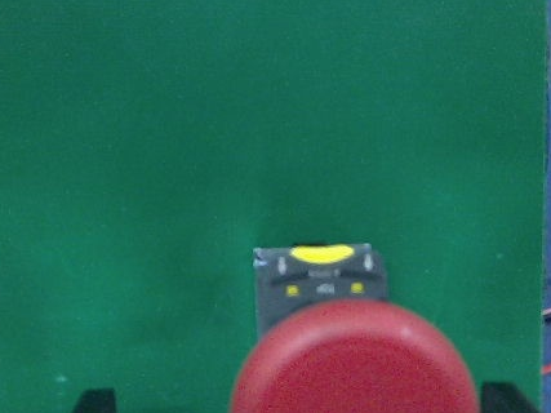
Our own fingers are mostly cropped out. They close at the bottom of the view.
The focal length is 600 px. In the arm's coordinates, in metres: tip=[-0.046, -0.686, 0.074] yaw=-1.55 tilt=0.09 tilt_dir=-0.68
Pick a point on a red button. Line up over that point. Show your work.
Red button: at (355, 399)
Going straight down, the gripper lands at: (295, 401)
Offset right in the image: about 0.009 m
Offset up in the image: about 0.013 m
Image right, in the arm's axes = (cos(yaw), sin(yaw)) = (cos(-1.55), sin(-1.55)) = (0.021, -1.000)
Image up, in the arm's axes = (-sin(yaw), cos(yaw)) = (1.000, 0.021)
Move = offset right * image right + offset up * image up = 0.009 * (0.021, -1.000) + 0.013 * (1.000, 0.021) = (0.013, -0.009) m
New position = tip + move = (-0.046, -0.686) + (0.013, -0.009) = (-0.033, -0.695) m
Distance to move = sqrt(0.013^2 + (-0.009)^2) = 0.016 m
Lined up before the move (within 0.02 m)? 0.016 < 0.02, so yes
